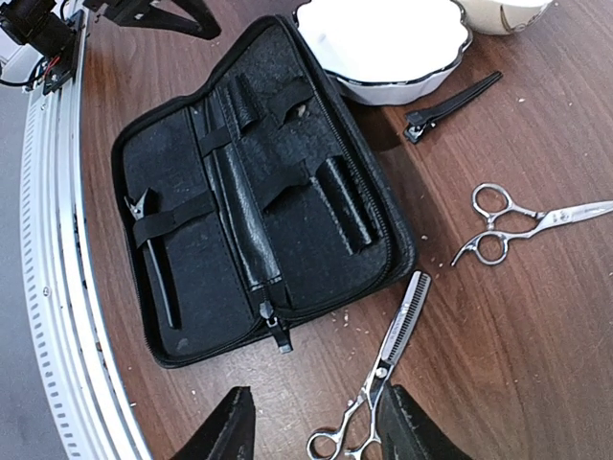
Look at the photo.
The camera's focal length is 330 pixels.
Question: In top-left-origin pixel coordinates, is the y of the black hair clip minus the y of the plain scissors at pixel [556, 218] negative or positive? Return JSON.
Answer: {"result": "negative"}

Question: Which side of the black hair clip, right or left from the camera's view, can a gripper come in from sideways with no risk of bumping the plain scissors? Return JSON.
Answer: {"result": "left"}

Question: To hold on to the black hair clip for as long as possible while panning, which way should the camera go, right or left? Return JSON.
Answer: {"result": "right"}

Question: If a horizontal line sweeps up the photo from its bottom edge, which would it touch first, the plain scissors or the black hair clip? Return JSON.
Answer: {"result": "the plain scissors"}

